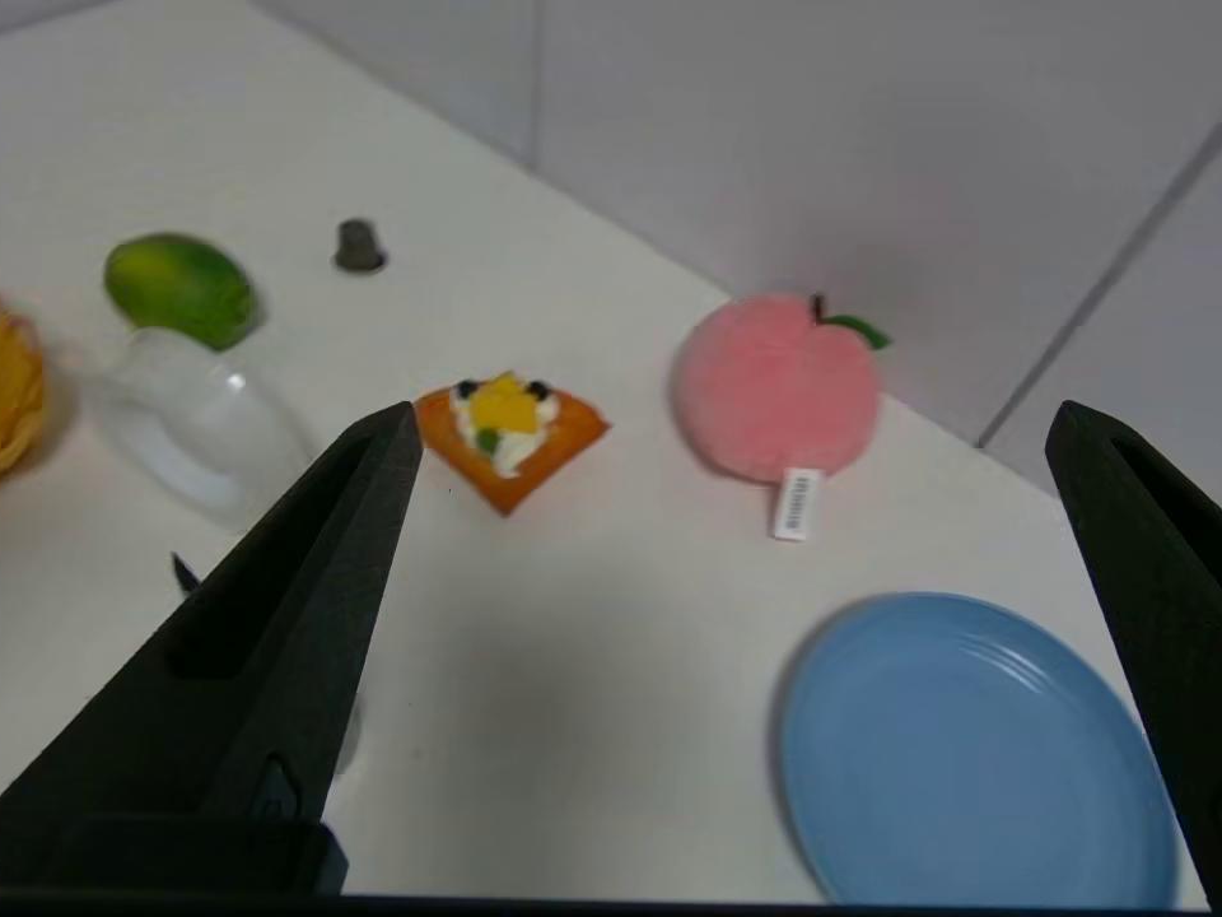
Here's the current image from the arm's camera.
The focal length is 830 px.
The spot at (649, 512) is 0.00 m above the table.
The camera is 0.41 m above the table.
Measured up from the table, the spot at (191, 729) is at 0.34 m.
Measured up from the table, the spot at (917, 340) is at 0.06 m.
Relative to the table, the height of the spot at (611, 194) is 0.03 m.
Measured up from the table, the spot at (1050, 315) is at 0.12 m.
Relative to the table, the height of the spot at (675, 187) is 0.06 m.
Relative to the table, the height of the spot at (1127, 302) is 0.15 m.
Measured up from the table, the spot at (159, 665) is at 0.33 m.
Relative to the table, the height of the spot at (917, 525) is 0.00 m.
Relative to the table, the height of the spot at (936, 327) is 0.07 m.
